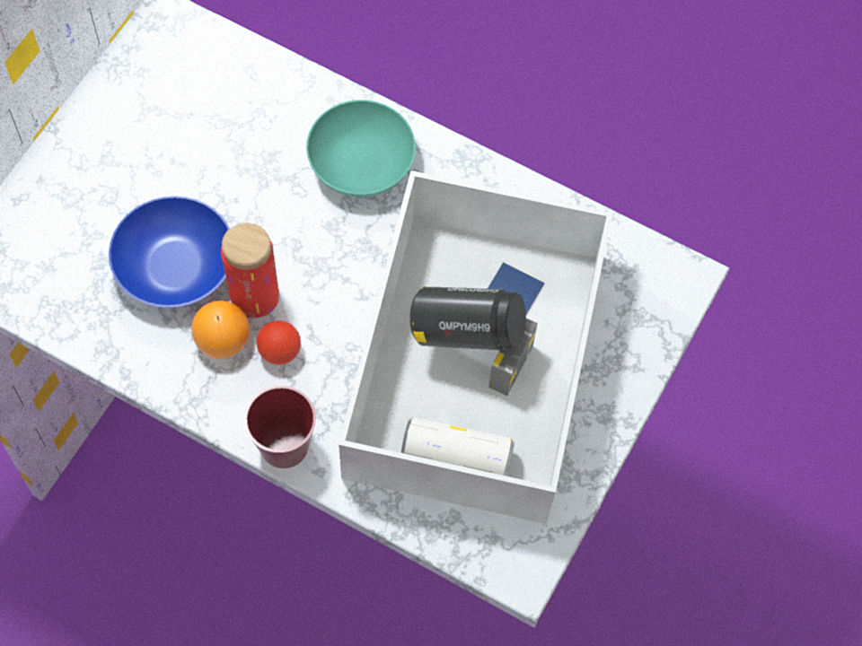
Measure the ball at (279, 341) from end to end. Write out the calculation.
Real size ≈ 5.5 cm
Endpoints: (263, 358), (294, 327)
Size in pixels = √((294 − 263)² + (358 − 327)²) = 44 px
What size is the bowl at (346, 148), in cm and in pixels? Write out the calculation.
Real size ≈ 14.5 cm
Endpoints: (306, 148), (415, 148)
Size in pixels = 415 − 306 = 109 px
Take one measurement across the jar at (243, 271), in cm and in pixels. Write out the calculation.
Real size ≈ 6.2 cm
Endpoints: (225, 274), (275, 266)
Size in pixels = √((275 − 225)² + (274 − 266)²) = 51 px
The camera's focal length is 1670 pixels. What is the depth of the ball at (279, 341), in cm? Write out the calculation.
Depth = focal length × real size ÷ size in pixels = 1670 × 5.5 ÷ 44 = 208.8 cm
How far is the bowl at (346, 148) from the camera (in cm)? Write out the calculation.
Depth = focal length × real size ÷ size in pixels = 1670 × 14.5 ÷ 109 = 222.2 cm
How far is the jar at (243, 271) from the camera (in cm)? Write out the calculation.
Depth = focal length × real size ÷ size in pixels = 1670 × 6.2 ÷ 51 = 203.0 cm
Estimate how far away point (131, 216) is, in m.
2.170
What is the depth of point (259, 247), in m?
2.026
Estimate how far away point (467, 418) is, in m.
2.100
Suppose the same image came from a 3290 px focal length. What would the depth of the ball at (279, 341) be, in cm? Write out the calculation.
Depth = focal length × real size ÷ size in pixels = 3290 × 5.5 ÷ 44 = 411.2 cm
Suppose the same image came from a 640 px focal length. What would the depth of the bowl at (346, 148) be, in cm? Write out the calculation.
Depth = focal length × real size ÷ size in pixels = 640 × 14.5 ÷ 109 = 85.1 cm
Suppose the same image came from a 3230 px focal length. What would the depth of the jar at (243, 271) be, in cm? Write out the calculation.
Depth = focal length × real size ÷ size in pixels = 3230 × 6.2 ÷ 51 = 392.7 cm
